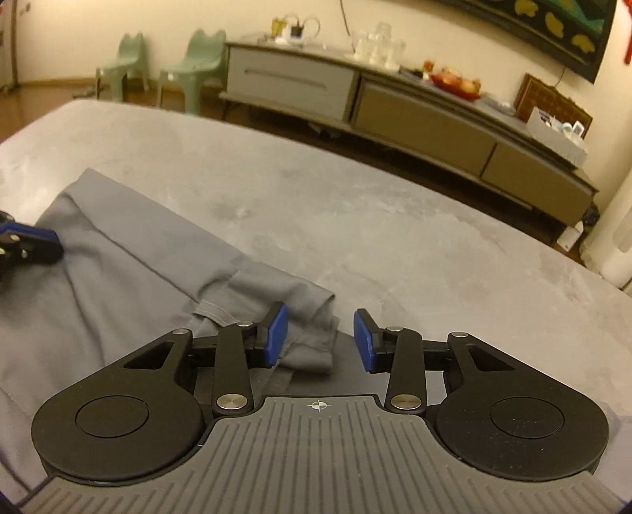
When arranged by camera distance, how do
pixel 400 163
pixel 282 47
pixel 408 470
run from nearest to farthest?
pixel 408 470 < pixel 282 47 < pixel 400 163

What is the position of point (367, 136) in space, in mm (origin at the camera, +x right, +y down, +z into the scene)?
(193, -516, 1173)

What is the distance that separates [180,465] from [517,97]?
5.514ft

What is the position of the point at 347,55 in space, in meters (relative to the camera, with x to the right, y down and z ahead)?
(0.108, -0.885, 1.076)

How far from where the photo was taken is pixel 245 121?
1.346 metres

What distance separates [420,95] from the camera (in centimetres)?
100.3

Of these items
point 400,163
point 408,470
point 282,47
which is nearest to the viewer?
point 408,470

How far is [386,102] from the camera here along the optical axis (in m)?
1.056

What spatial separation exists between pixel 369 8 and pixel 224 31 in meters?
0.825

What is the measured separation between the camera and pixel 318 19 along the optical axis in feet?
3.710

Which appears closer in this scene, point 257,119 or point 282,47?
point 282,47

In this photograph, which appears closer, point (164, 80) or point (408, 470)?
point (408, 470)

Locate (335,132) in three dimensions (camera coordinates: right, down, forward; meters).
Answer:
(0.063, -0.598, 1.323)

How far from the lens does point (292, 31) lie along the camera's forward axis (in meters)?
1.109

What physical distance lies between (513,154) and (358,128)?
67.6cm

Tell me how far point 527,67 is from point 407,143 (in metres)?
0.818

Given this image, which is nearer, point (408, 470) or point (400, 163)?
point (408, 470)

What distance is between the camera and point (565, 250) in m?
1.211

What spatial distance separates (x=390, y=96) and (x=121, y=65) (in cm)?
169.0

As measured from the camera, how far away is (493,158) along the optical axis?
40.87 inches

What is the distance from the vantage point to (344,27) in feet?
3.723

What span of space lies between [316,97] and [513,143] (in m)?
0.866

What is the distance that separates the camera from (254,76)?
115.1cm
